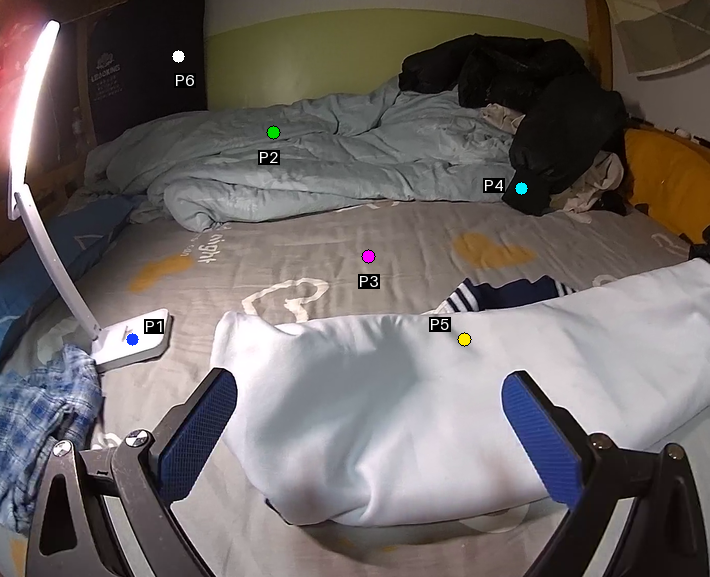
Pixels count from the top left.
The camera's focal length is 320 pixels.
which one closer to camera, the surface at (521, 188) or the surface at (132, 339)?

surface at (132, 339)

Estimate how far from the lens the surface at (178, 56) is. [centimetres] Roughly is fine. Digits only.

70

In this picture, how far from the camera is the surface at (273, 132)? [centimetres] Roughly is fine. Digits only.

77

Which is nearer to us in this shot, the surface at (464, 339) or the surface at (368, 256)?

surface at (464, 339)

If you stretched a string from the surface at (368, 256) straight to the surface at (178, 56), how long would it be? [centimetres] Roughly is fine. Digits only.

95

